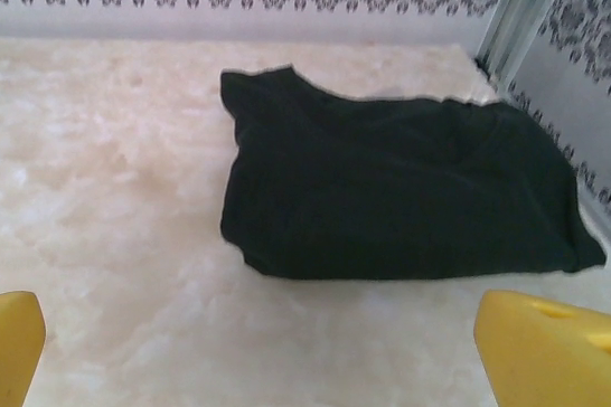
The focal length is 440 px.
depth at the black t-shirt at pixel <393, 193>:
27.5 cm
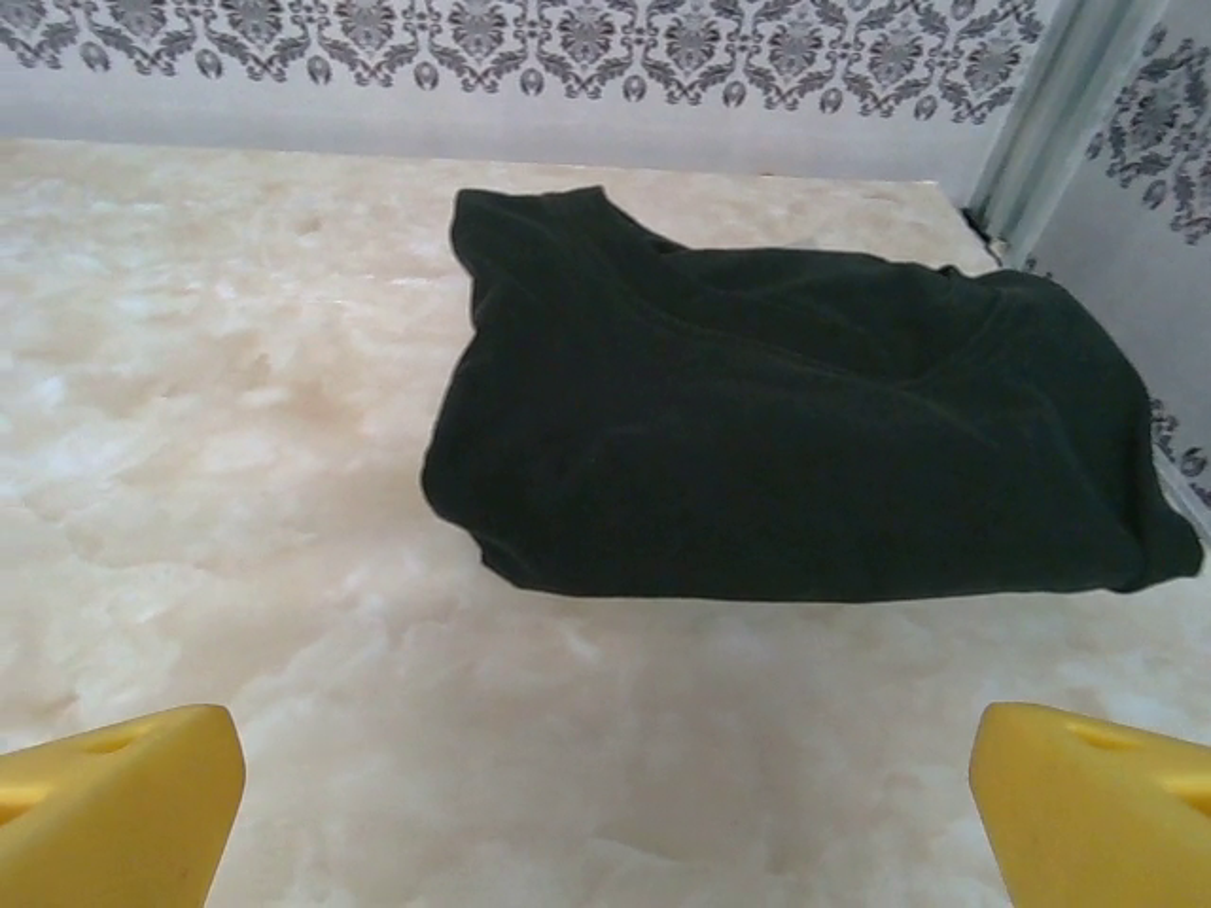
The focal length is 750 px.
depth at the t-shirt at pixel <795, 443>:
22.5 cm
